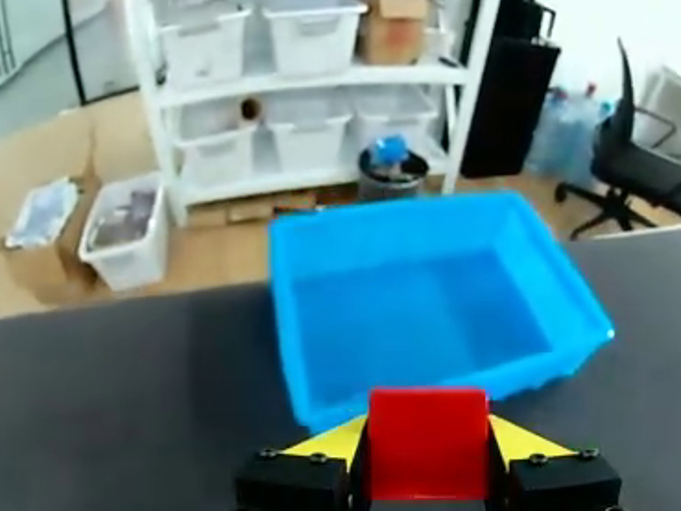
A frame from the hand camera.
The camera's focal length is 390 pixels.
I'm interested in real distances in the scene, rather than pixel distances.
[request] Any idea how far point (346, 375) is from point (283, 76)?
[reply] around 1064 millimetres
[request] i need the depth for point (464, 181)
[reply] around 1714 millimetres
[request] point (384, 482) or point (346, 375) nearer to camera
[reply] point (384, 482)
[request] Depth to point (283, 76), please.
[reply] around 1116 millimetres
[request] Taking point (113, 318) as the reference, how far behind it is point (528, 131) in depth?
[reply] around 1203 millimetres
